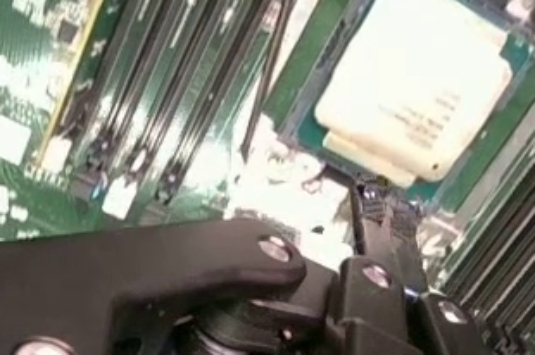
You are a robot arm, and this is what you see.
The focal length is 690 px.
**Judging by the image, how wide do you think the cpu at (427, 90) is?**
Approximately 43 mm.

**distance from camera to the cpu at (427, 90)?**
182 mm.

